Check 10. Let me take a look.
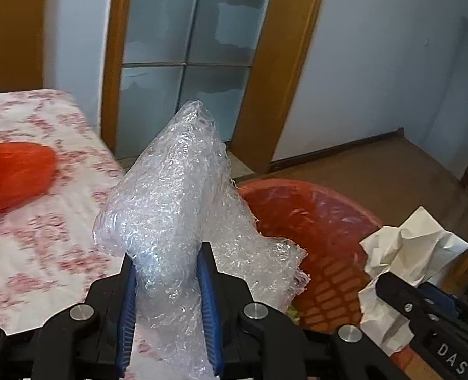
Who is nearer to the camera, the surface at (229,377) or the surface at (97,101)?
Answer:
The surface at (229,377).
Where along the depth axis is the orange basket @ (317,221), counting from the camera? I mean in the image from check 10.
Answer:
44.0 centimeters.
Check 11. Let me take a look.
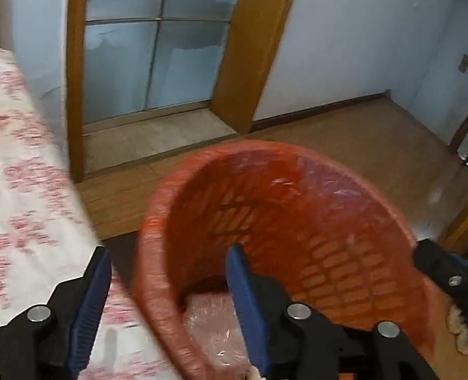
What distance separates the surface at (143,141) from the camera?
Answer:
146.4 centimeters.
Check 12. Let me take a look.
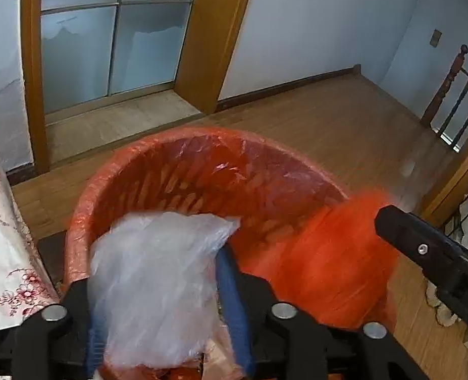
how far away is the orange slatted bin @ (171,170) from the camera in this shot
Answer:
31.0 centimeters.
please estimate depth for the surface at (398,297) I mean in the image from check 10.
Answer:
17.3 centimeters.
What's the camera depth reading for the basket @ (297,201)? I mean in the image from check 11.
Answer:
36.5 centimeters.
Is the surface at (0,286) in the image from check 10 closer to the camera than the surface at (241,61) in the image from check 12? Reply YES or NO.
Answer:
YES.
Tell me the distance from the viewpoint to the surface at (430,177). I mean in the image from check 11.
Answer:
233.2 centimeters.
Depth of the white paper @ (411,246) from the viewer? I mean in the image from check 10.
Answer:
19.3 centimeters.
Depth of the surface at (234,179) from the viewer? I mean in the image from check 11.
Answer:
32.5 centimeters.
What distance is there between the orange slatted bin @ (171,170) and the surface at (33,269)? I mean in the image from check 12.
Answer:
18.0 centimeters.
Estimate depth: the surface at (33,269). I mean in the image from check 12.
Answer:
15.3 centimeters.
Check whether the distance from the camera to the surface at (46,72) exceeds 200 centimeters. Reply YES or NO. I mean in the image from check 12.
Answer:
NO.
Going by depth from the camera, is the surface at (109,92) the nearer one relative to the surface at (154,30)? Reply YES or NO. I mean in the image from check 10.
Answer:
YES.
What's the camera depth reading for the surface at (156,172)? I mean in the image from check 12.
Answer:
29.4 centimeters.
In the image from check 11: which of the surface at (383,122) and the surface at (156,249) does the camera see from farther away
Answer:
The surface at (383,122).
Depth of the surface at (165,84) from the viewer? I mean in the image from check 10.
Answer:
142.4 centimeters.
